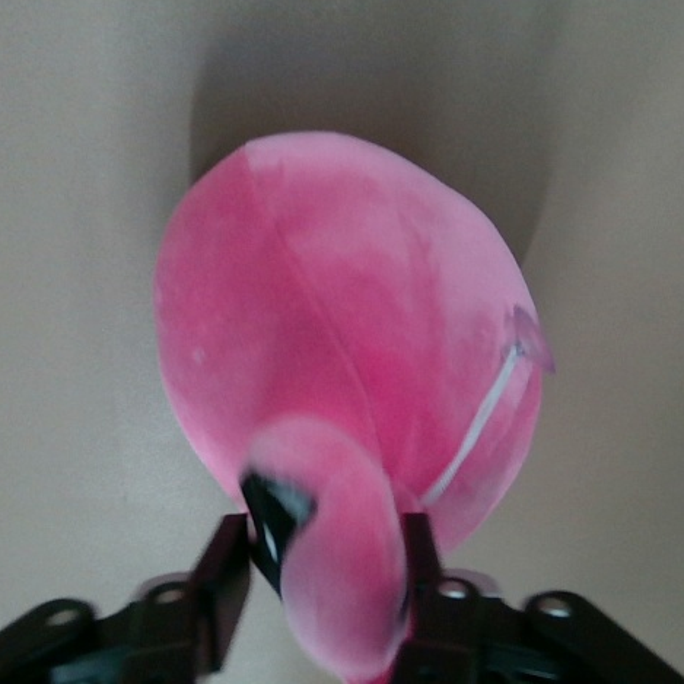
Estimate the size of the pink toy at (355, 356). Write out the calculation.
True size ~ 16.0 cm
Opposite edges: (242, 148), (457, 544)
Size in pixels = sqrt((457 - 242)**2 + (544 - 148)**2) = 451 px
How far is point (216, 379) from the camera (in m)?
0.177
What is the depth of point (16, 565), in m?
0.380
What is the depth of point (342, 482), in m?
0.136
